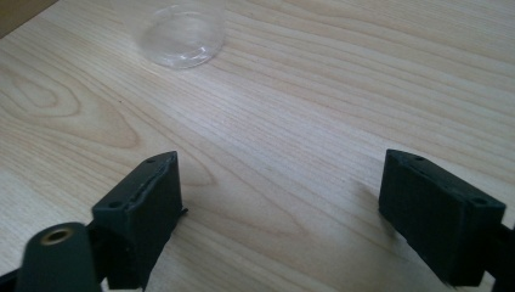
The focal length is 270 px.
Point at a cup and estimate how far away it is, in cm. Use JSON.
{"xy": [174, 27], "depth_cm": 14.3}
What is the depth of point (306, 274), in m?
0.090
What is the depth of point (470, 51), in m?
0.145
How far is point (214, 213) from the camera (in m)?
0.102
